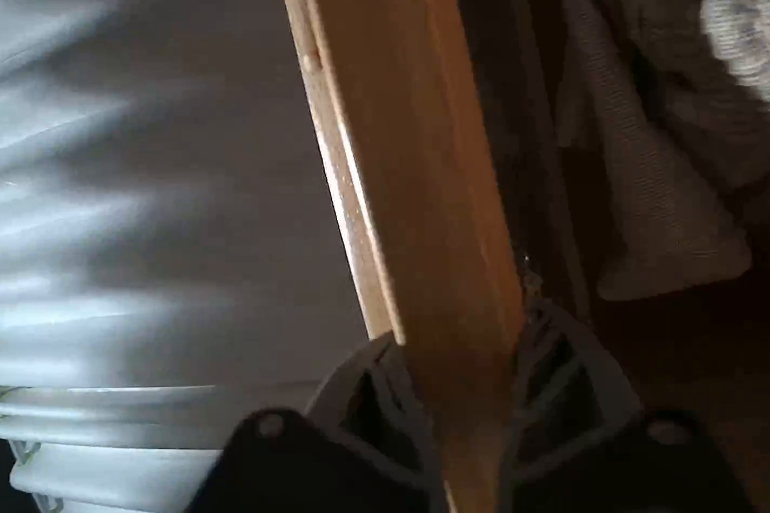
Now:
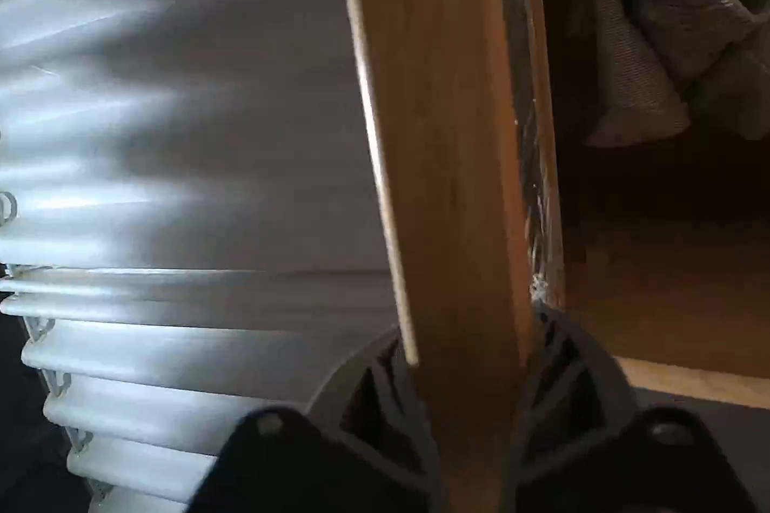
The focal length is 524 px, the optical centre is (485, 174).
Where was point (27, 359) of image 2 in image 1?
[16, 482]
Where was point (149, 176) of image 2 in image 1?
[124, 287]
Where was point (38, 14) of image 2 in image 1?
[1, 122]
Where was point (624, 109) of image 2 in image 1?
[657, 252]
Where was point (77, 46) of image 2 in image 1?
[42, 153]
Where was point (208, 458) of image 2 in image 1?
out of view
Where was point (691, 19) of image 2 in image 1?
[751, 116]
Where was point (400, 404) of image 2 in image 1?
on the gripper
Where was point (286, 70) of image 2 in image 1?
[257, 165]
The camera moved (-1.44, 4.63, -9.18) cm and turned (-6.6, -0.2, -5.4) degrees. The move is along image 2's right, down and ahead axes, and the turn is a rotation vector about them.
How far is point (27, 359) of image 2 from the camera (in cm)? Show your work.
Match in image 1: (16, 482)
Lens distortion: too large to triangulate
Estimated depth ≈ 150.1 cm
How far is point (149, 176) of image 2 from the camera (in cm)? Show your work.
Match in image 1: (124, 287)
Lens distortion: too large to triangulate
Estimated depth ≈ 127.7 cm
